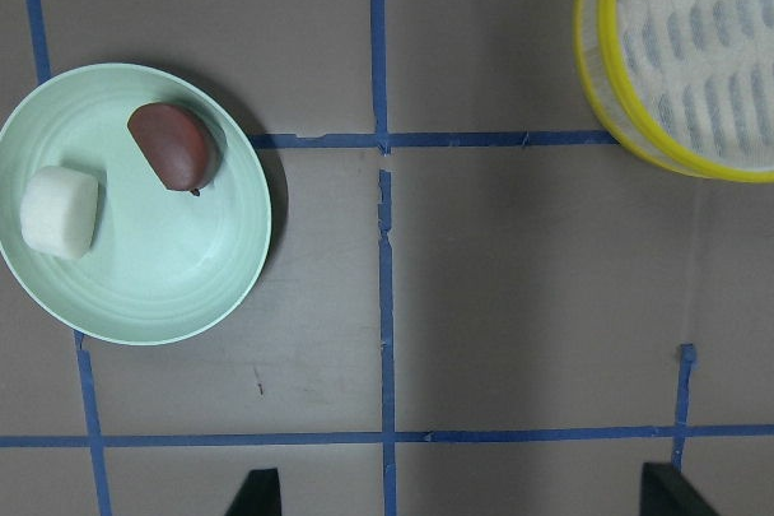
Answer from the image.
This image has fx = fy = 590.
Would you need to slide right to line up with the brown bun seen at (171, 144)?
nope
From the camera, how far is the white bun seen at (59, 212) (meters)? Round it.
about 0.40 m
How far forward along the tool axis does the plate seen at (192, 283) sit relative to the gripper's fingertips (meters)? Round it.
about 0.29 m
Does the end effector need a leftward or rightward shift to align with the white bun seen at (59, 212)?
left
